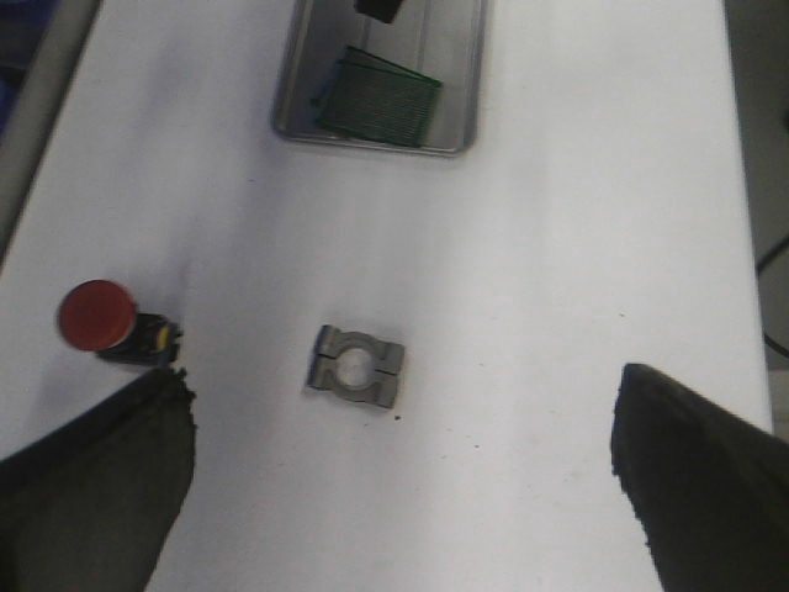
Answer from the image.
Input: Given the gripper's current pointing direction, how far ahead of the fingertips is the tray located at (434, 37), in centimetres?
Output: 40.5 centimetres or so.
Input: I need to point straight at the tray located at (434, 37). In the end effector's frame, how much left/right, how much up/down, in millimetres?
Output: The in-plane displacement from the gripper axis to the tray located at (434, 37) amounts to 36 millimetres right and 76 millimetres up.
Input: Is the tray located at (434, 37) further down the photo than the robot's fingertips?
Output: No.
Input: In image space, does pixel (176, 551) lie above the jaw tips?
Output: No.
